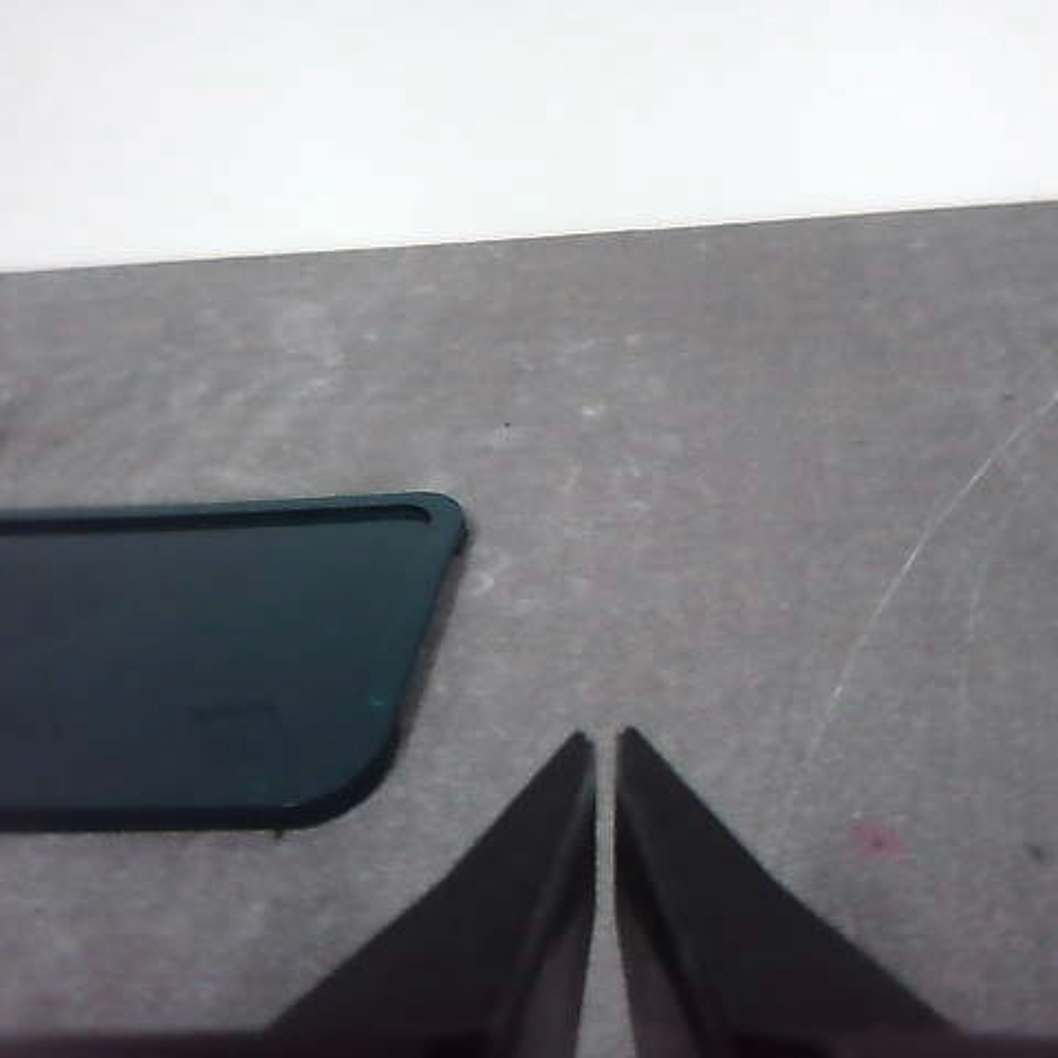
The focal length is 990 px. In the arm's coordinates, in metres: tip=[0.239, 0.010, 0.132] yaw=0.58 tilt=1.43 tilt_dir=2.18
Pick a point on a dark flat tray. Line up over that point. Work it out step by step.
Dark flat tray: pixel (139, 660)
Going straight down, the gripper lands: below the image
Offset right in the image ≈ -0.172 m
Offset up in the image ≈ 0.177 m
Image right, in the arm's axes = (cos(yaw), sin(yaw)) = (cos(0.58), sin(0.58)) = (0.836, 0.548)
Image up, in the arm's axes = (-sin(yaw), cos(yaw)) = (-0.548, 0.836)
Move = offset right × image right + offset up × image up = -0.172 × (0.836, 0.548) + 0.177 × (-0.548, 0.836) = (-0.241, 0.054) m
Goal = tip + move = (0.239, 0.010) + (-0.241, 0.054) = (-0.002, 0.064) m
Length of the move = √((-0.241)² + 0.054²) = 0.247 m
Lined up before the move (within 0.02 m)? 0.247 ≥ 0.02, so no
